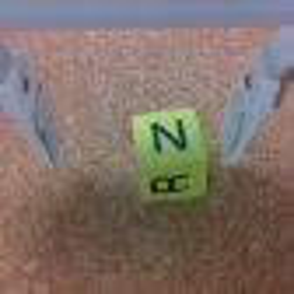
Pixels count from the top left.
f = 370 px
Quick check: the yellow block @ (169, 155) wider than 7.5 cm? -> No.
